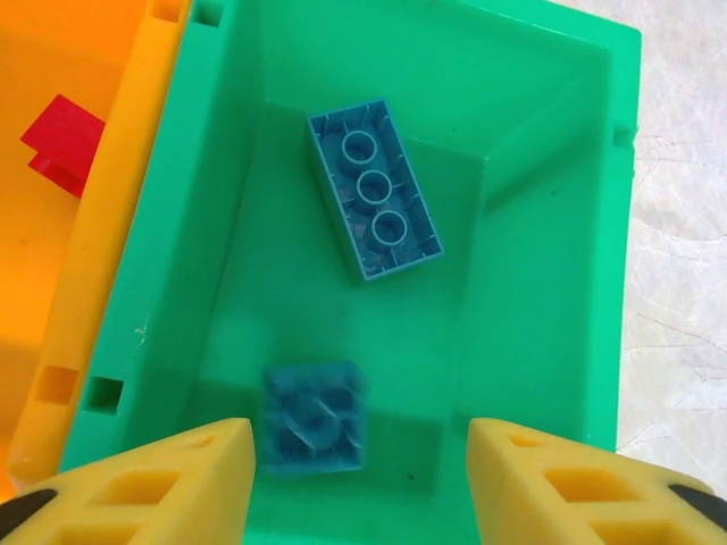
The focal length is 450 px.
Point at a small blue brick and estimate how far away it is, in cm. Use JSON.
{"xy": [315, 417], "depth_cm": 14.7}
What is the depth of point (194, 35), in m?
0.10
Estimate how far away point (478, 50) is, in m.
0.13
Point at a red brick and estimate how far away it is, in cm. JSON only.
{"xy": [63, 143], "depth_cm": 13.9}
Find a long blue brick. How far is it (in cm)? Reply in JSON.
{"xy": [375, 187], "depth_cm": 16.7}
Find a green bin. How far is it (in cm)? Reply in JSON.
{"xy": [534, 284], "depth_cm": 13.8}
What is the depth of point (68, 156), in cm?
13.9
